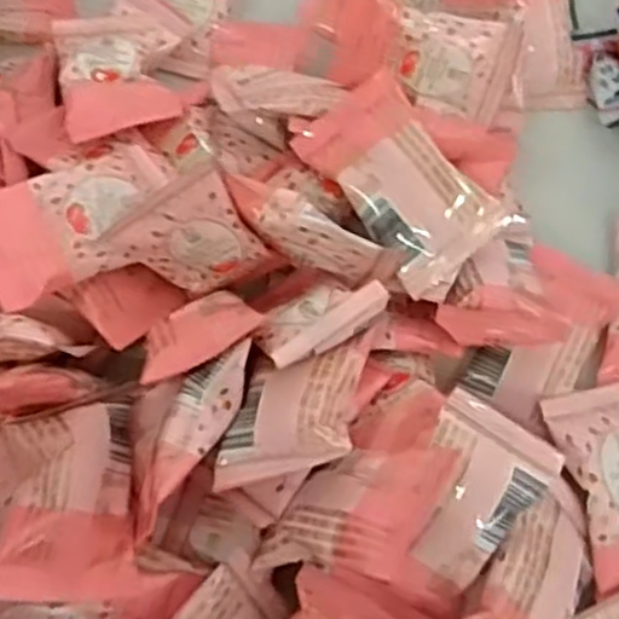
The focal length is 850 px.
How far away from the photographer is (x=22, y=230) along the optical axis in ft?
0.898

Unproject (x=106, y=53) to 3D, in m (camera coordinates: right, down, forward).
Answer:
(-0.078, -0.098, 0.316)

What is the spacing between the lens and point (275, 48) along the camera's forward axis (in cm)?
34.2

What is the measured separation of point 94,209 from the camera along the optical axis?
0.274 m

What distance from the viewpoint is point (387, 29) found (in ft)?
1.006

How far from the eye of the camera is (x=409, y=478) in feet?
0.791

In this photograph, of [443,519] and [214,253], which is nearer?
[443,519]

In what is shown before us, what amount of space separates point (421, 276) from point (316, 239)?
39mm

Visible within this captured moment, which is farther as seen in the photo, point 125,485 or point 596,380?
point 596,380

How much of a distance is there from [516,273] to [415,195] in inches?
1.74

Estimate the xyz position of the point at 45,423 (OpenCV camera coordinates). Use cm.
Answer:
(-7.8, 3.3, 25.8)

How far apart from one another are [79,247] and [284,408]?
83 mm

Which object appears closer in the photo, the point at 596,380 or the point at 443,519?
the point at 443,519

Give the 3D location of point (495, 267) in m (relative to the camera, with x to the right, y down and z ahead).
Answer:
(0.063, -0.015, 0.286)

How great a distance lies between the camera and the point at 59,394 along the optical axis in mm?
259

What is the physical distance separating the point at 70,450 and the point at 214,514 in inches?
2.18

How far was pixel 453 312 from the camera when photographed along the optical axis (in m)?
0.279

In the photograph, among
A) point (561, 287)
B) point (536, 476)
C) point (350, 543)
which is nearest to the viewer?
point (350, 543)

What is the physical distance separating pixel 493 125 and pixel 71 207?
0.165 metres

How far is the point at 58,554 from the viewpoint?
246 mm

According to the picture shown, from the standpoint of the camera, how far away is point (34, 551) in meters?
0.244

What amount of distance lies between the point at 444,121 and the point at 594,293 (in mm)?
83

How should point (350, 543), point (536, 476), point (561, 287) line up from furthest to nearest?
point (561, 287), point (536, 476), point (350, 543)
